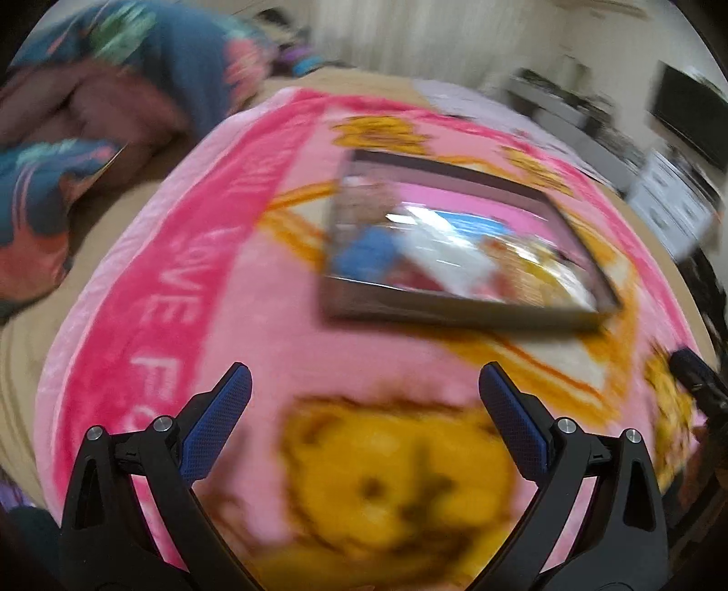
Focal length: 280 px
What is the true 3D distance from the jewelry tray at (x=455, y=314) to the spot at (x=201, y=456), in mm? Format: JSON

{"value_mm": 172}

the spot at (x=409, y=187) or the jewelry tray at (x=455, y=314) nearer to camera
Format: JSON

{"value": "jewelry tray at (x=455, y=314)"}

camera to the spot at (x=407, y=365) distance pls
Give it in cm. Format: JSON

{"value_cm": 17.9}

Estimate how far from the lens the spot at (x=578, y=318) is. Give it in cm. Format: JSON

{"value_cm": 19.7}

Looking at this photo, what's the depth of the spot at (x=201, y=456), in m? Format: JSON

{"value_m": 0.063}

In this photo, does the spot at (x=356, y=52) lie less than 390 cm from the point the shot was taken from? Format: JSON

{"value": true}

